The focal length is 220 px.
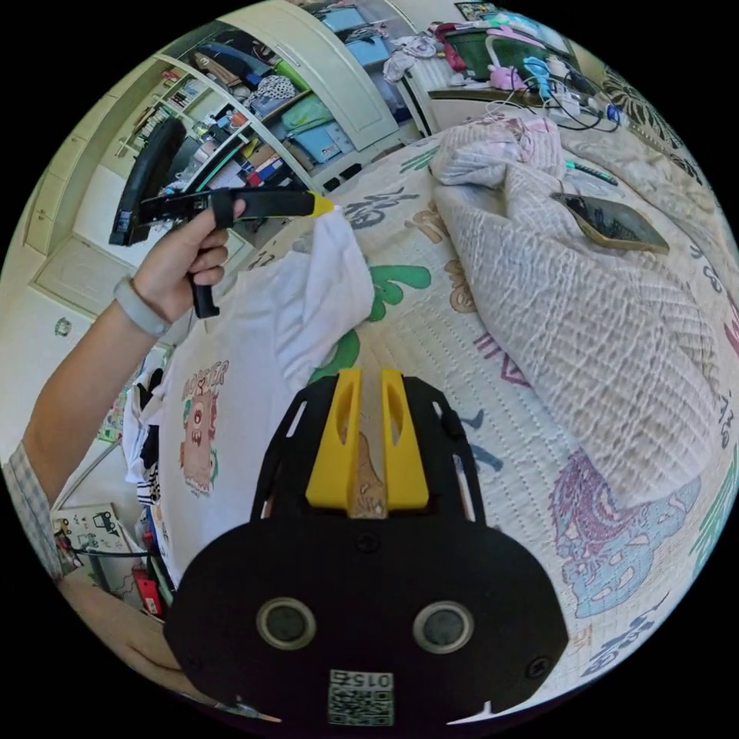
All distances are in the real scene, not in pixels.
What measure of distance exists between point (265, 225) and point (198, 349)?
1991mm

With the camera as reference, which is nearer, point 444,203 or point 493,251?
point 493,251

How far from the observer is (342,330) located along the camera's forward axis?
0.663 ft

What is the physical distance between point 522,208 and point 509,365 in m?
0.128

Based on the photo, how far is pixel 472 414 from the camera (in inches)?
5.59

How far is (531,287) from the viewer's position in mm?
110

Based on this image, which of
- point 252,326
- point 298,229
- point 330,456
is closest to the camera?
point 330,456

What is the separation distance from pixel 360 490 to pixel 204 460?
0.287 meters

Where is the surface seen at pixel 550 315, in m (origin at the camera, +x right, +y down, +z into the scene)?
(0.114, -0.037, 0.104)

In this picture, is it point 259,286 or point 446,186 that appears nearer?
point 446,186

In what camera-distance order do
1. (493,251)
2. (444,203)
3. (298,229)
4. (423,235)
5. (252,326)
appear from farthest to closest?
(298,229) > (252,326) > (423,235) > (444,203) > (493,251)

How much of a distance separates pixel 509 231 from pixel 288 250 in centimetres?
35.7

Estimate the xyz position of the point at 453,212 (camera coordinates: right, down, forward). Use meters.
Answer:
(0.072, -0.133, 0.141)

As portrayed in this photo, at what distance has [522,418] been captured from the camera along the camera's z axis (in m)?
0.125

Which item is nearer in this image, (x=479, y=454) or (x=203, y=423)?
(x=479, y=454)

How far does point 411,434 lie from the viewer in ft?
0.256

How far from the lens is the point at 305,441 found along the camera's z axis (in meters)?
0.076

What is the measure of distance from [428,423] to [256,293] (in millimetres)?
364

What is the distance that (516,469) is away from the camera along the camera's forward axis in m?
0.117

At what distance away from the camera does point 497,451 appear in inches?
4.99

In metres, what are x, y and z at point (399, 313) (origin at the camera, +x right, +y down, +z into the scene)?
(0.031, -0.057, 0.195)

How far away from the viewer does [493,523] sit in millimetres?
112

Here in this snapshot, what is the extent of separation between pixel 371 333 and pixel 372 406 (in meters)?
0.070
